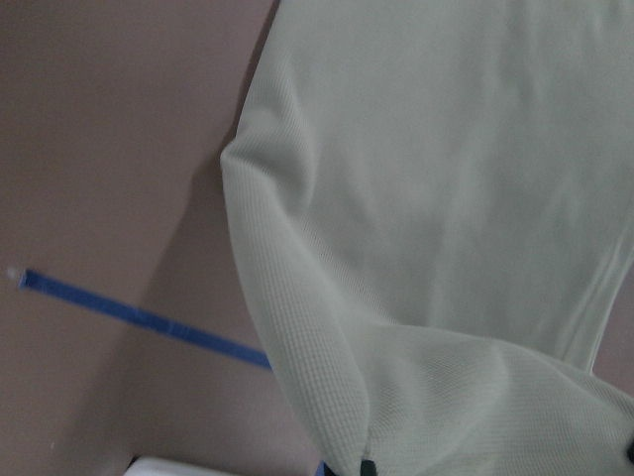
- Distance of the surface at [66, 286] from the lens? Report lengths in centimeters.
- Approximately 27.4 centimetres
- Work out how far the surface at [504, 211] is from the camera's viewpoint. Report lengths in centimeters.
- Approximately 34.8 centimetres
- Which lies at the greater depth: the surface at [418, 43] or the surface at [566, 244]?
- The surface at [566, 244]
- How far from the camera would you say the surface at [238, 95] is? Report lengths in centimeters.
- Approximately 28.3 centimetres
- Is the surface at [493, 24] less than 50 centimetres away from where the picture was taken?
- Yep
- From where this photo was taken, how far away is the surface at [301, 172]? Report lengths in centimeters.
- Approximately 28.6 centimetres
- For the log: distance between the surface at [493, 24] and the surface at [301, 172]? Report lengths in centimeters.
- Approximately 17.5 centimetres
